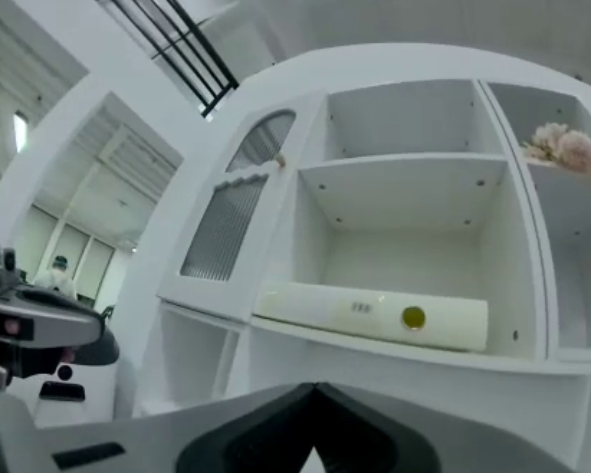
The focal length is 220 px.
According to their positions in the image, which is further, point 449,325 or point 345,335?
point 345,335

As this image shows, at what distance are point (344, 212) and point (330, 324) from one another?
0.331 m

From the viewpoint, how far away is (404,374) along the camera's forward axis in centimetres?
35.9

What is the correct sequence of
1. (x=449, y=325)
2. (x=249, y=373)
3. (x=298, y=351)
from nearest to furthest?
(x=449, y=325)
(x=249, y=373)
(x=298, y=351)

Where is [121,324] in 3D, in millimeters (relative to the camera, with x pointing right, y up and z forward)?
(-984, -441, 975)

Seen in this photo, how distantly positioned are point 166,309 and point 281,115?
59.7cm

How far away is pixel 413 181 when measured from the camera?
0.380m

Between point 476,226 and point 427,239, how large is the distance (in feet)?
0.392

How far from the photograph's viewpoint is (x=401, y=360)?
0.378 m

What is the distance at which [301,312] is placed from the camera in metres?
0.281

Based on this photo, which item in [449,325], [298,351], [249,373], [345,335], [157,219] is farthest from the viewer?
[157,219]

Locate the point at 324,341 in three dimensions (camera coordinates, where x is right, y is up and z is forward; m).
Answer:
(0.036, -0.132, 0.251)

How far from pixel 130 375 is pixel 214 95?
9.705 feet

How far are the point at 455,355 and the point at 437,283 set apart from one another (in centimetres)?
28.4

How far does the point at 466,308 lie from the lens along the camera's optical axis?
18.7 cm

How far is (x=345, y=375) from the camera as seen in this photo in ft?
1.358

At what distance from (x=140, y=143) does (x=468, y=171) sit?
104.02 inches

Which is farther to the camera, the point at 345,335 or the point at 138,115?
the point at 138,115

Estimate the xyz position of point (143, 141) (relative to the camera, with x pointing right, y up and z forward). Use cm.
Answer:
(-151.7, 100.0, 194.2)

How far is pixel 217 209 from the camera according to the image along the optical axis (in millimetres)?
504

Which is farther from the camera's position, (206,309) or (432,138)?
(432,138)

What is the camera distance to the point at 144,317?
2.920 feet

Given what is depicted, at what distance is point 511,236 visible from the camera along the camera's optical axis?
0.823ft
